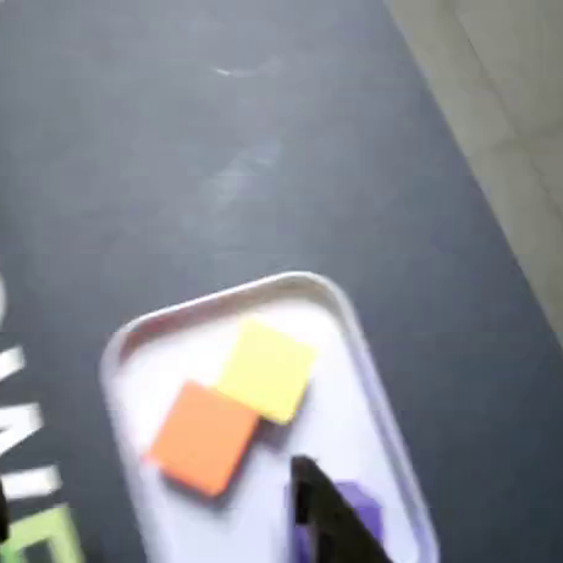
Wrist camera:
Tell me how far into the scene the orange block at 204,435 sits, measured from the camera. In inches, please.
About 5.1 in
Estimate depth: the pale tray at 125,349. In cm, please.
About 14.6 cm
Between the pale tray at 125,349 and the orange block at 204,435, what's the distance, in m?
About 0.041 m
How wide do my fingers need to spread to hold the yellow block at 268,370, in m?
About 0.025 m
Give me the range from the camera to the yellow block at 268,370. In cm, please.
About 13.3 cm
